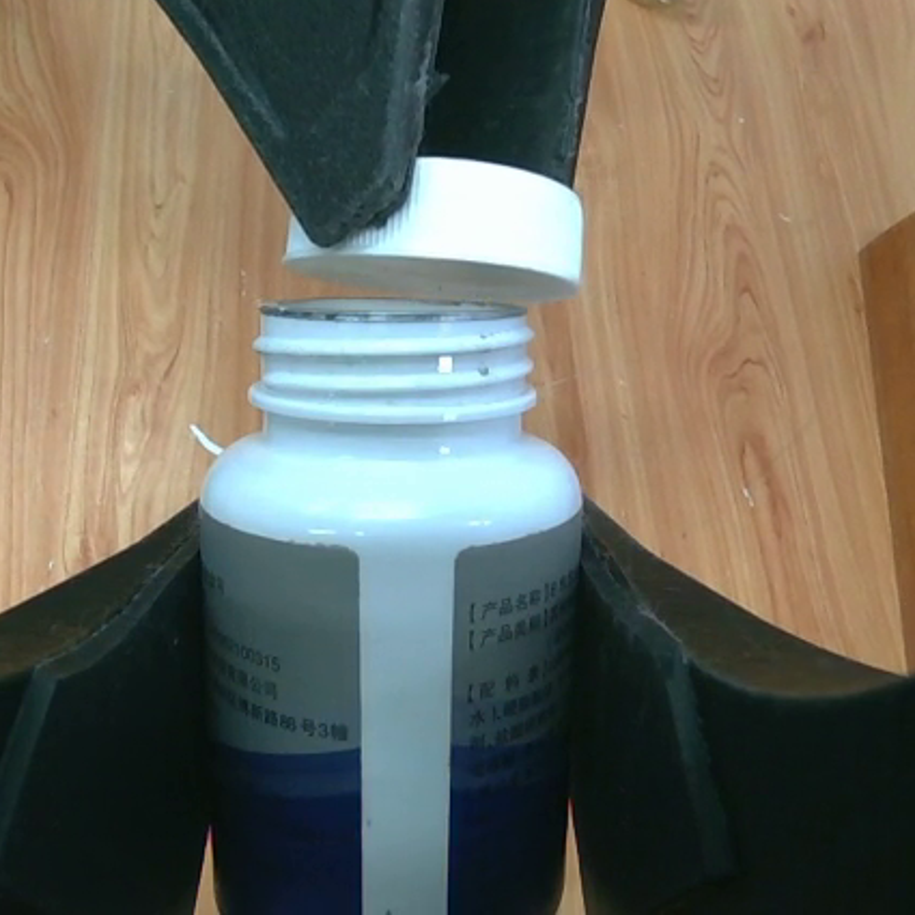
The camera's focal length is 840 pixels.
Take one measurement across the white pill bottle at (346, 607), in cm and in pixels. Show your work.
Real size ≈ 4.5 cm
Edges: (205, 607), (575, 607)
Apparent size = 575 − 205 = 370 px
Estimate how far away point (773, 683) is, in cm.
6.1
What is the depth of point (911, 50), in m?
0.53
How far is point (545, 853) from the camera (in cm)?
10.4
